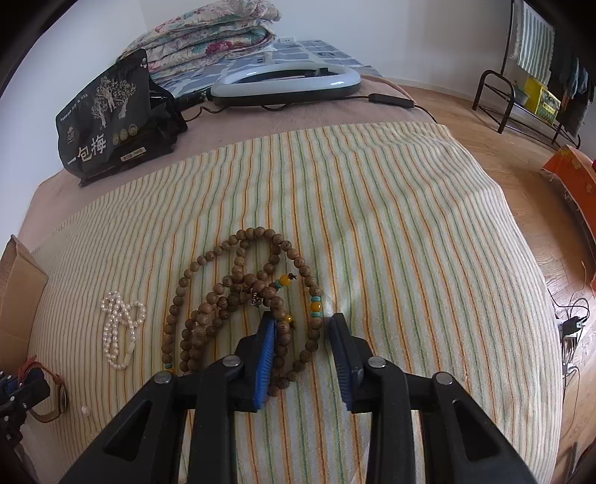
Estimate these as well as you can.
[request] Tell me which of the spot at pixel (474, 319) and the spot at pixel (357, 67) sits nearer to the lens. Reply in plain English.
[reply] Comparing the spot at pixel (474, 319) and the spot at pixel (357, 67), the smaller distance from the camera belongs to the spot at pixel (474, 319).
[request] What is the distance between the camera and the spot at pixel (230, 448) (cm)? Reply in plain English.
[reply] From where the picture was taken, the spot at pixel (230, 448) is about 4.2 cm away.
[request] Which is nearer to the camera, would you say: the spot at pixel (472, 277) or the spot at pixel (180, 141)? Reply in plain English.
[reply] Of the two, the spot at pixel (472, 277) and the spot at pixel (180, 141), the one nearest the camera is the spot at pixel (472, 277).
[request] Find the distance between the spot at pixel (346, 245) and the camera. (in cm) Reply in plain English.
[reply] The camera sees the spot at pixel (346, 245) at a depth of 14.3 cm.
[request] What depth would a depth sensor at the camera report for the spot at pixel (340, 125) (cm)? Reply in plain English.
[reply] Measured from the camera, the spot at pixel (340, 125) is 21.6 cm away.
